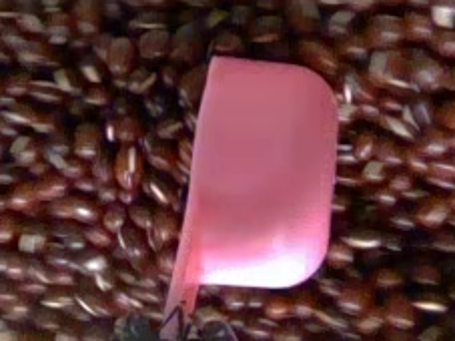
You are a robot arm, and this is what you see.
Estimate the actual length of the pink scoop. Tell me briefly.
around 41 millimeters

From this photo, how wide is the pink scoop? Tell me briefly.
Best guess: 26 millimeters.

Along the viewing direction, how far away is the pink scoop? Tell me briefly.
It's about 116 millimeters away.

